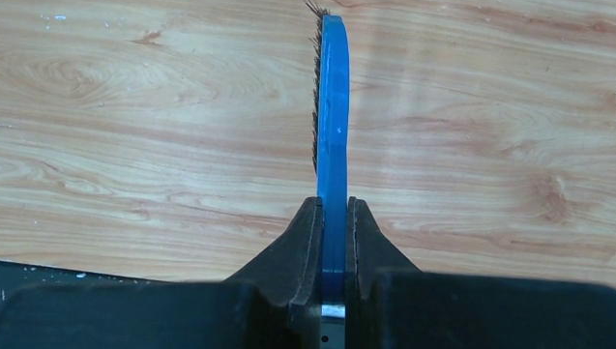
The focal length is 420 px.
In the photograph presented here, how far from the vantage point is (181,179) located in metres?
0.355

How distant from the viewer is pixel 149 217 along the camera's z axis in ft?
1.185

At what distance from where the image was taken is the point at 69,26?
0.343m

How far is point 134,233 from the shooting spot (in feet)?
1.194

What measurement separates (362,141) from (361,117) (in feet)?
0.065

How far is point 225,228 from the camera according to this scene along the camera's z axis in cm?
35.8

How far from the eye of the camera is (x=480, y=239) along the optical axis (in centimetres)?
34.4

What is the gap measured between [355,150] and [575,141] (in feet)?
0.599

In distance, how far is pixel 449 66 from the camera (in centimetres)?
32.6

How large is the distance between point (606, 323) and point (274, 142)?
0.320 meters

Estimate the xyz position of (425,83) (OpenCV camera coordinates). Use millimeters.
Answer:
(95, -74, 329)

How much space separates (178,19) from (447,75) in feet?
0.728

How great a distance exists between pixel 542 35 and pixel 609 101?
78mm

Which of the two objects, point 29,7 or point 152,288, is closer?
point 152,288

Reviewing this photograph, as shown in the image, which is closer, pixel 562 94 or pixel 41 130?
pixel 562 94

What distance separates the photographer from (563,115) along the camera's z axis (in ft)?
1.066

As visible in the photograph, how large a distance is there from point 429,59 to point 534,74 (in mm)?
86

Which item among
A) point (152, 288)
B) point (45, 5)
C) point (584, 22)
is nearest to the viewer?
point (152, 288)

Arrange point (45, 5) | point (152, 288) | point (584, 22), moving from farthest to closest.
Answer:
point (45, 5), point (584, 22), point (152, 288)

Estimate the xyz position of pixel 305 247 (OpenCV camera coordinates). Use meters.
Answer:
(-0.001, 0.017, 0.096)

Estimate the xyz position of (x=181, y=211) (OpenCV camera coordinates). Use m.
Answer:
(-0.107, 0.031, 0.359)

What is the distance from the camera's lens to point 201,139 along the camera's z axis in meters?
0.349
